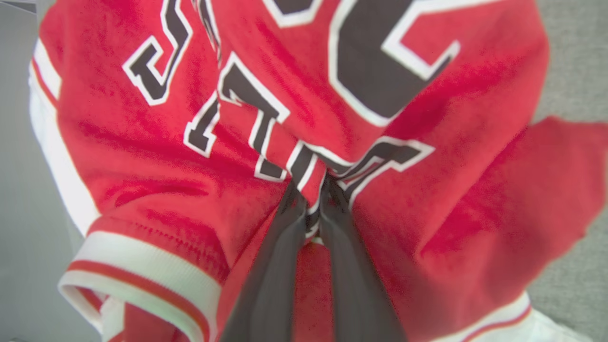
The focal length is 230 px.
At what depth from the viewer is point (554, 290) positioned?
0.085 meters

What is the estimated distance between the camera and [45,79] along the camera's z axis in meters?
0.109
